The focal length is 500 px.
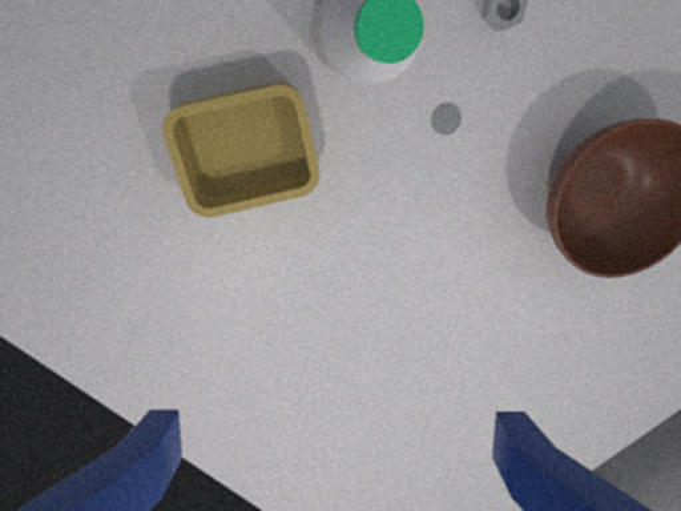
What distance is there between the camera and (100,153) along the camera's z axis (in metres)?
0.355

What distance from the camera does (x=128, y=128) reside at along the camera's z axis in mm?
351

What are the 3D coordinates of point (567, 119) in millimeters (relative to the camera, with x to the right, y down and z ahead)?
(176, -106, 391)

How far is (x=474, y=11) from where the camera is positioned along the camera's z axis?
1.153 ft

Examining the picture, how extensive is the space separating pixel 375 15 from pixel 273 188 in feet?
0.549

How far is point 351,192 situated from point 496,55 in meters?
0.145

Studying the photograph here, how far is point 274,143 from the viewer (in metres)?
0.365

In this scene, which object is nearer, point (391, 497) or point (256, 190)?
point (256, 190)

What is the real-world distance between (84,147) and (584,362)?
0.474 metres

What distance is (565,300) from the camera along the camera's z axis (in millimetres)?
457

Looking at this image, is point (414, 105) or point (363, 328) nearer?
point (414, 105)

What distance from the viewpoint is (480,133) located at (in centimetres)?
38.6

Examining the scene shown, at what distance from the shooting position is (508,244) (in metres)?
0.427

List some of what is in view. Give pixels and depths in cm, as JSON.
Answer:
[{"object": "coin", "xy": [446, 119], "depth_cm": 37.6}, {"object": "bowl", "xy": [619, 198], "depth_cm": 41.9}, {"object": "bottle", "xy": [374, 33], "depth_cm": 22.4}, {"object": "nut", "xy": [510, 20], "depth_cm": 34.4}, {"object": "tray", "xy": [242, 149], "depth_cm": 36.4}]

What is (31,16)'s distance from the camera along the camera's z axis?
318 mm

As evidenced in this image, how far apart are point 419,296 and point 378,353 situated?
2.58 inches

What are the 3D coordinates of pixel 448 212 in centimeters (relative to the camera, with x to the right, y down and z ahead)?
(8.8, -3.5, 40.8)

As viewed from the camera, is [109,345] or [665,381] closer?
[109,345]
